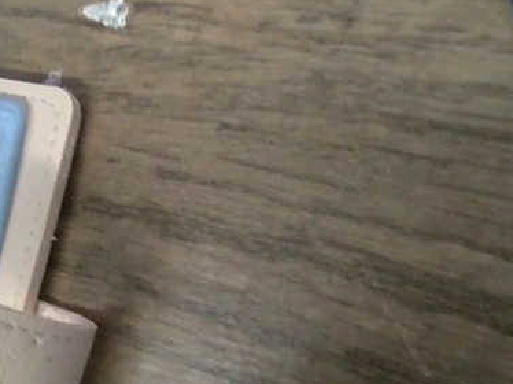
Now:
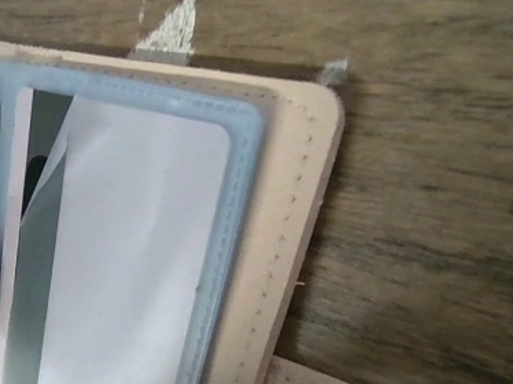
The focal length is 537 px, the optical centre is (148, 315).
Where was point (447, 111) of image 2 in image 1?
[119, 107]
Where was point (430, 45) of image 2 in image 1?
[107, 63]
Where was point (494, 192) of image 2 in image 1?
[146, 162]
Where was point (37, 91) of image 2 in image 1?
out of view
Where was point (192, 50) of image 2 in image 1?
out of view
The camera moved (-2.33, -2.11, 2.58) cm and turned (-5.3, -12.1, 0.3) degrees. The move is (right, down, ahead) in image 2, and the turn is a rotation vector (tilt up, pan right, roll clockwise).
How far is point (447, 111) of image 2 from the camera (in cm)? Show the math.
Match in image 1: (119, 107)
Lens distortion: small
Without the rotation = (119, 107) rotated by (5.3, 12.1, -0.3) degrees = (233, 45)
Parallax in x = 233 - 447 = -214 px
Pixels from centre = 233 - 148 = 85 px
Depth = (focal length * move right - pixels from centre * move ahead) / parallax = (537 * (-2.33) - 85 * 2.58) / (-214) = (-1251.21 - 219.3) / (-214) = -1470.51 / (-214) = 6.9 cm
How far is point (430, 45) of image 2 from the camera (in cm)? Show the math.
Match in image 1: (107, 63)
Lens distortion: small
Without the rotation = (107, 63) rotated by (5.3, 12.1, -0.3) degrees = (220, -3)
Parallax in x = 220 - 430 = -210 px
Pixels from centre = 220 - 148 = 72 px
Depth = (focal length * move right - pixels from centre * move ahead) / parallax = (537 * (-2.33) - 72 * 2.58) / (-210) = (-1251.21 - 185.76) / (-210) = -1436.97 / (-210) = 6.8 cm
